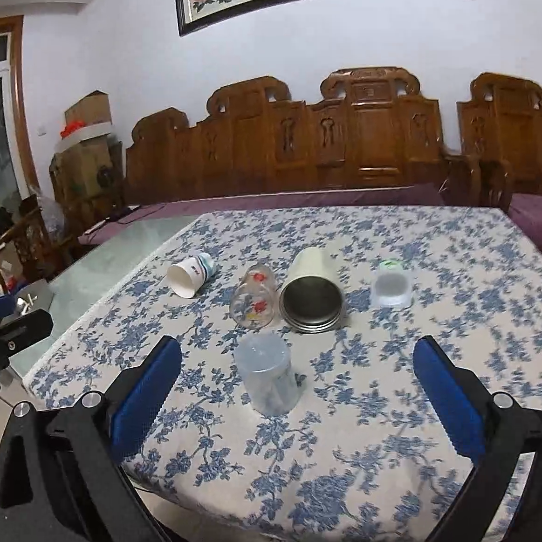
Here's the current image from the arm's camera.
### How much is the width of the paper cup @ (186,276)?
2.3in

### Camera-wise, the paper cup @ (186,276) or the wooden armchair @ (507,148), which is closer?
the paper cup

### Estimate the distance from the camera to the frosted cup @ (261,354).
10.6in

